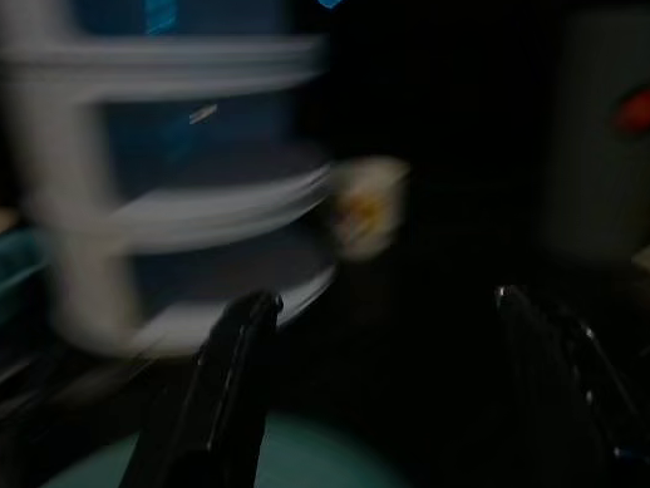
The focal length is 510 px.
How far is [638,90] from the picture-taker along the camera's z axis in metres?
0.43

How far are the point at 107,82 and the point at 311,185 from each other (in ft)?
0.54

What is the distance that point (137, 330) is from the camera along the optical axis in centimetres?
39.6

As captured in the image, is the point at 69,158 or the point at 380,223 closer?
the point at 69,158

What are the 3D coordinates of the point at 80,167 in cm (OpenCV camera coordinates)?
(-16.2, -5.1, 34.6)

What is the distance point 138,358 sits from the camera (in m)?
0.40

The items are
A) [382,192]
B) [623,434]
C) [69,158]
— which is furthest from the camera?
[382,192]

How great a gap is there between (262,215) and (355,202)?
0.15 metres

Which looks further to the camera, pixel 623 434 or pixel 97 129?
pixel 97 129

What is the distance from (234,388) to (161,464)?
0.56 inches

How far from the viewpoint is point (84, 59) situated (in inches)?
12.38

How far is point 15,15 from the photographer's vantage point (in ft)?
1.03

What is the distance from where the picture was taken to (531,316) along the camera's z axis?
0.297ft

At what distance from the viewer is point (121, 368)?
38.7 cm

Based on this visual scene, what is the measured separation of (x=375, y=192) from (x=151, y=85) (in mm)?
246

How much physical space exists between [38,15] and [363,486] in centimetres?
32.7

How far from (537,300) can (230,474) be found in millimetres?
64

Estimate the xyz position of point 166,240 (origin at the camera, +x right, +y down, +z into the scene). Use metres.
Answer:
(-0.110, -0.003, 0.362)

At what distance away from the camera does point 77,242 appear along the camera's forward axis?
0.38 metres

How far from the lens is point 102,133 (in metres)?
0.34

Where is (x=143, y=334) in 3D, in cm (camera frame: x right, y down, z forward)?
(-13.6, 6.7, 39.5)

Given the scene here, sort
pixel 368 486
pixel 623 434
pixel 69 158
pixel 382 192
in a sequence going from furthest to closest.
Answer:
pixel 382 192, pixel 69 158, pixel 368 486, pixel 623 434
